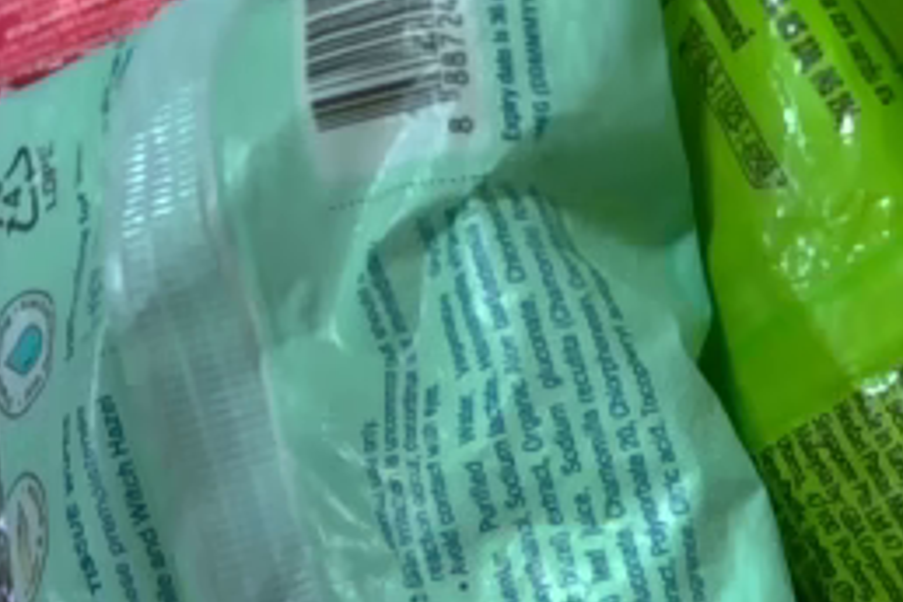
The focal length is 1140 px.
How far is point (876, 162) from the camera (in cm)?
10.5
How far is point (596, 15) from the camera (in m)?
0.097
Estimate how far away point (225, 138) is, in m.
0.096
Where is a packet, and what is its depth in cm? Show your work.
Pixel: (411, 551)
Edge pixels: (51, 530), (702, 379)
Size in the image = √((702 − 51)² + (530 − 379)²) = 668 px
Real size ≈ 5.8 cm
Depth = focal length × real size / size in the image = 1140 × 5.8 / 668 = 9.9 cm
